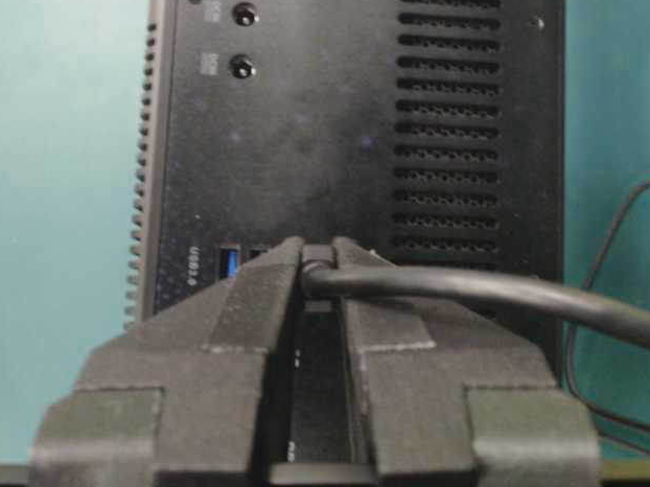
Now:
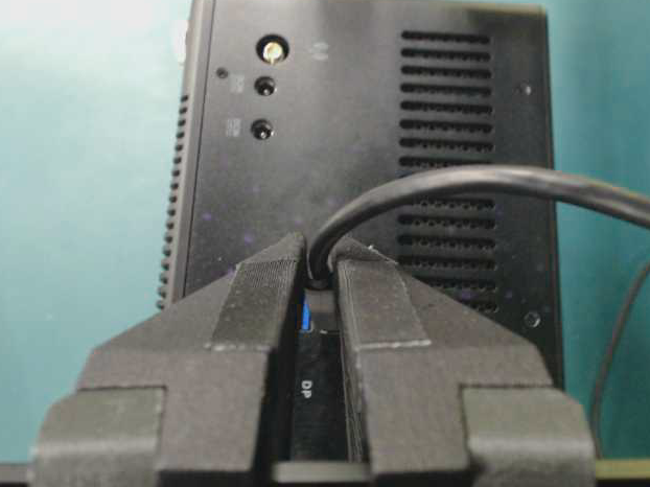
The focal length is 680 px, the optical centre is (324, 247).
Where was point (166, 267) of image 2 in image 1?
[139, 223]
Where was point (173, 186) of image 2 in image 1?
[143, 132]
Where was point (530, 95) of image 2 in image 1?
[542, 30]
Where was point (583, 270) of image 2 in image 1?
[572, 192]
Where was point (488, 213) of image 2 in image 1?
[491, 165]
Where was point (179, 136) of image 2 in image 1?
[147, 73]
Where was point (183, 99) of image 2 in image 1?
[150, 29]
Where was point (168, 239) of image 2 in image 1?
[140, 193]
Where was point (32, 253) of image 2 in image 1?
out of view
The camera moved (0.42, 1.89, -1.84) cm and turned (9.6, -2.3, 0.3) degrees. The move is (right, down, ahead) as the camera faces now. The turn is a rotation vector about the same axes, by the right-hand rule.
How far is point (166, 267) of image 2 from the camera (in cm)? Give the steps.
In image 1: (139, 223)
Lens distortion: small
Without the rotation = (139, 223) rotated by (-9.6, 2.3, -0.3) degrees = (167, 338)
Parallax in y = 338 - 267 = 71 px
Pixels from centre = 338 - 247 = 91 px
Depth = (focal length × move down - pixels from centre × move ahead) / parallax = (680 × 1.89 - 91 × (-1.84)) / 71 = (1285.2 - (-167.44)) / 71 = 1452.64 / 71 = 20.5 cm
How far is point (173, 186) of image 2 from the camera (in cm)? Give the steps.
In image 1: (143, 132)
Lens distortion: small
Without the rotation = (143, 132) rotated by (-9.6, 2.3, -0.3) degrees = (174, 248)
Parallax in y = 248 - 186 = 62 px
Pixels from centre = 248 - 247 = 1 px
Depth = (focal length × move down - pixels from centre × move ahead) / parallax = (680 × 1.89 - 1 × (-1.84)) / 62 = (1285.2 - (-1.84)) / 62 = 1287.04 / 62 = 20.8 cm
